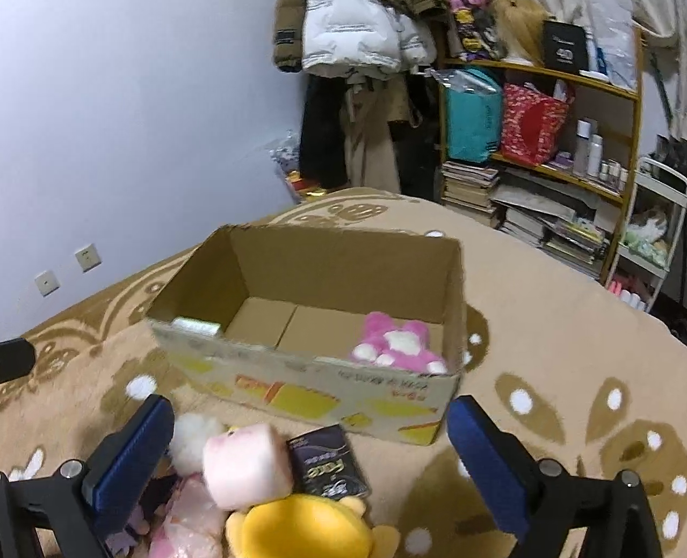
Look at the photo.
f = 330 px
[request] What is the depth value of the open cardboard box at (312, 371)?
[reply] 8.1 inches.
[request] I'm trying to tell which is farther from the camera, the surface at (163, 404) or the yellow plush.
[reply] The yellow plush.
[request] Camera distance of the pink cube plush?
[reply] 7.0 inches.
[request] How far from the surface at (455, 243) is the pink packet at (183, 554)?
[reply] 13.1 inches.
[request] What depth does the camera see the surface at (57, 197) at?
[reply] 32.4 inches.
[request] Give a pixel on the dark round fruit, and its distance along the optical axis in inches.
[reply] No dark round fruit visible.
